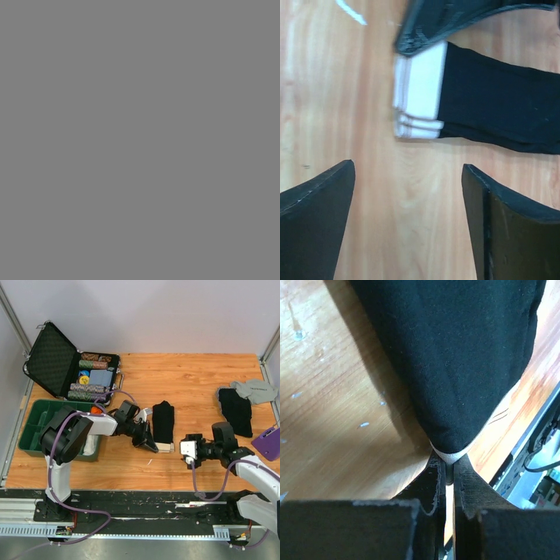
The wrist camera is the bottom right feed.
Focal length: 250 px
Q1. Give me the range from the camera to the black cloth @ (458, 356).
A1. 107 millimeters

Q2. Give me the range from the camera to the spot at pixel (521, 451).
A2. 357 millimeters

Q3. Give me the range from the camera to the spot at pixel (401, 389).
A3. 107 millimeters

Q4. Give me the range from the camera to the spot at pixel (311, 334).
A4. 72 millimeters

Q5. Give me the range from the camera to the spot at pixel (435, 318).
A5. 90 millimeters

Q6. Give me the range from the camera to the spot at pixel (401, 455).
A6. 129 millimeters

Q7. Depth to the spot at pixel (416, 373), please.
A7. 93 millimeters

